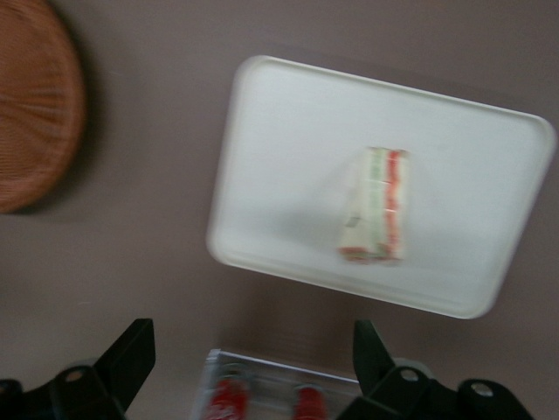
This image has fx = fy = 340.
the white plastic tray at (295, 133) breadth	10.4 in.
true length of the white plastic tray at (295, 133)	15.1 in.
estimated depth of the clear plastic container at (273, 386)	19.5 in.
